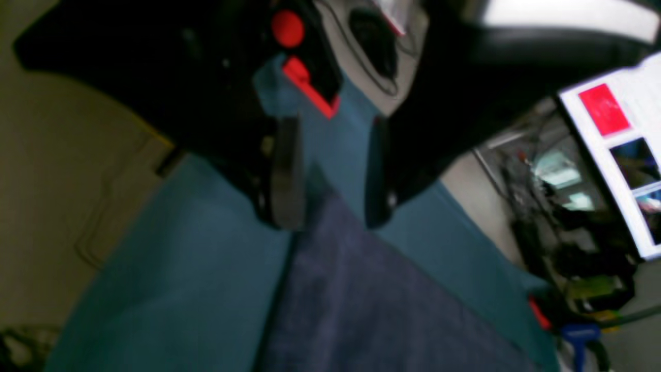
Estimate the distance from the camera to the surface at x=113, y=297. -> 9.6 cm
I'd like the distance from the camera to the surface at x=153, y=338. -> 10.0 cm
What's the distance to the surface at x=290, y=233 from the camera position? -> 16.0 cm
